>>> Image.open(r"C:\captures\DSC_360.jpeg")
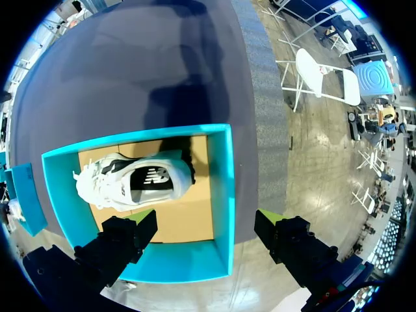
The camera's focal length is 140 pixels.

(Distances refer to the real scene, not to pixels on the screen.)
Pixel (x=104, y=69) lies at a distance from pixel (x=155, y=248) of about 50.8 cm.
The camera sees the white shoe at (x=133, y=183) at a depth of 24.9 cm.
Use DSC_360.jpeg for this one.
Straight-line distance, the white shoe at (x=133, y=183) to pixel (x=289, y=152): 141.3 cm.
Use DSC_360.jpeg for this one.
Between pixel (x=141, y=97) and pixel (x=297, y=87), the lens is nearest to pixel (x=141, y=97).
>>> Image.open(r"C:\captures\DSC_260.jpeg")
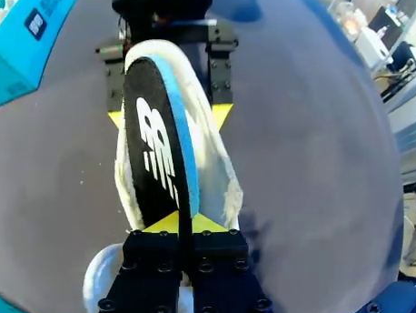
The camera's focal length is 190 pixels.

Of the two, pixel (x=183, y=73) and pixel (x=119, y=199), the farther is pixel (x=119, y=199).
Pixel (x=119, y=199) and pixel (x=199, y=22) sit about 19.9 cm from each other.
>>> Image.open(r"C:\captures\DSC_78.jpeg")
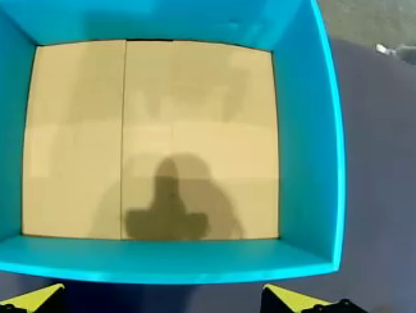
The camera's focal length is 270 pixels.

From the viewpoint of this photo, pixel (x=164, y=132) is 34.5 cm away.
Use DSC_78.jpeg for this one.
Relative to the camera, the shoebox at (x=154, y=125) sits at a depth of 34.4 cm.
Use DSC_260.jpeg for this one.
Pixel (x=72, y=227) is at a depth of 18.4 cm.
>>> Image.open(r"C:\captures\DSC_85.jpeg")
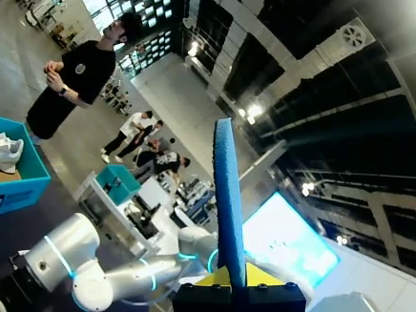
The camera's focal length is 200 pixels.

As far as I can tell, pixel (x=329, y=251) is 157.8 cm from the camera.
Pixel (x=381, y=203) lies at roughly 360.8 cm from the camera.
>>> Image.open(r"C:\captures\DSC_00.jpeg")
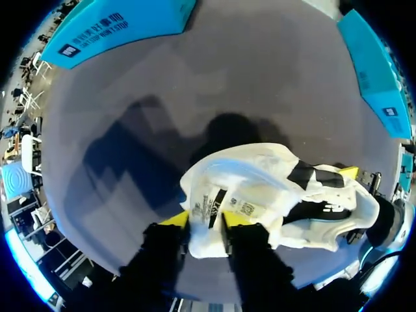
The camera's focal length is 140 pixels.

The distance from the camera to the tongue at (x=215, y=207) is 11.2 cm.
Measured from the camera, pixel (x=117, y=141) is 18.6 cm away.
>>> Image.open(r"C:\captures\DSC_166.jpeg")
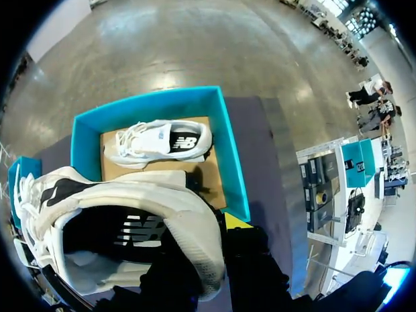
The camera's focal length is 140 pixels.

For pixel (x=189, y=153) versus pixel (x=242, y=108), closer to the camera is pixel (x=189, y=153).
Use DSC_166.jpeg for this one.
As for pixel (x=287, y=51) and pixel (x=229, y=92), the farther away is pixel (x=287, y=51).
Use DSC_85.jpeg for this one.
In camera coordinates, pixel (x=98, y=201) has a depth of 159.8 cm.
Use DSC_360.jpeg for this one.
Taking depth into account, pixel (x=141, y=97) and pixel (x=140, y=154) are 13.2 cm apart.
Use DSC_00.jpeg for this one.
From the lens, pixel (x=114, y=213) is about 20.7 cm away.
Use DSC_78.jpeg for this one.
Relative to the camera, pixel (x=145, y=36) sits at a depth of 34.9 cm.
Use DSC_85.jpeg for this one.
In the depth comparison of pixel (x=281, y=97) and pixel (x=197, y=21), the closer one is pixel (x=281, y=97).
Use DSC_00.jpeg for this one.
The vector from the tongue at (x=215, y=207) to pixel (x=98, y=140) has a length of 22.8 cm.
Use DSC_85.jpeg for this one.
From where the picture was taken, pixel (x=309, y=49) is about 353.2 cm away.
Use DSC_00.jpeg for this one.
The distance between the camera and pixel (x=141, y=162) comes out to 18.8 cm.
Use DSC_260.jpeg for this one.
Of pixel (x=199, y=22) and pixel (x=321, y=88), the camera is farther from pixel (x=321, y=88).
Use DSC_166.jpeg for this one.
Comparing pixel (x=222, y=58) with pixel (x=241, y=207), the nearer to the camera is pixel (x=241, y=207).
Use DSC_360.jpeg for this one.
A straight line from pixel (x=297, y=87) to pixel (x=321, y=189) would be 151.3 cm long.
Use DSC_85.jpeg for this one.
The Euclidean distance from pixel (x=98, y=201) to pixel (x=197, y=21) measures 697.6 cm.
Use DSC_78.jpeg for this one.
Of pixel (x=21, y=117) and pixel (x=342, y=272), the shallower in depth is pixel (x=21, y=117).
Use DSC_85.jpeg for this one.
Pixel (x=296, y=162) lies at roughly 640.7 cm from the camera.
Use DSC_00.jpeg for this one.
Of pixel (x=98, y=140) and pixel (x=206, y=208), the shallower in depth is pixel (x=206, y=208).
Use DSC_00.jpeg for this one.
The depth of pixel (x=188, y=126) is 17.6 cm.
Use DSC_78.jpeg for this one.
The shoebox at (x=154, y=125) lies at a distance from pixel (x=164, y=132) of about 1.7 cm.
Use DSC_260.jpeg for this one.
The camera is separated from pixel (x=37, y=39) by 18.6 cm.
